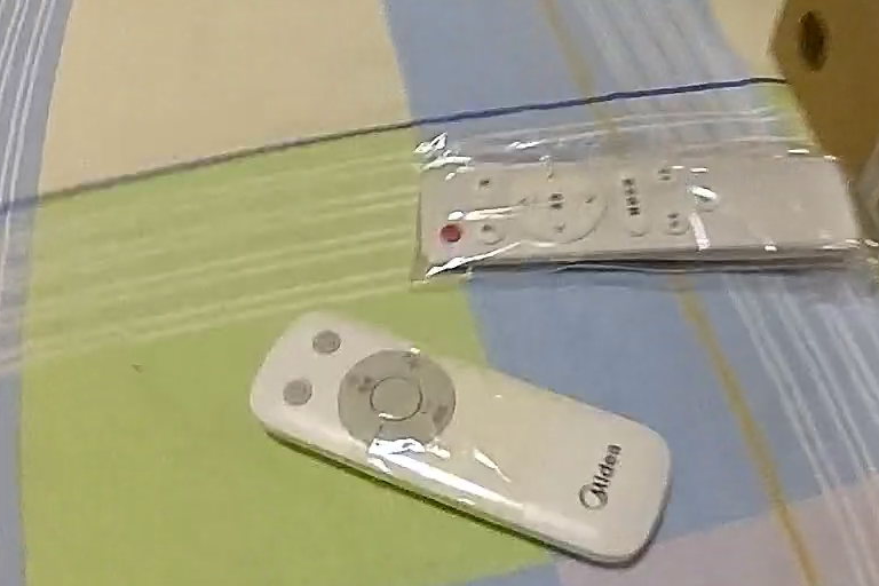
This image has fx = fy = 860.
**Interpolating halfway from the white remote at (549, 467) toward the round-pad remote at (397, 395), is the new point to the left or right of where you started?**
left

**Scanning the image from right to left, is the round-pad remote at (397, 395) passed before the white remote at (549, 467)?**
no

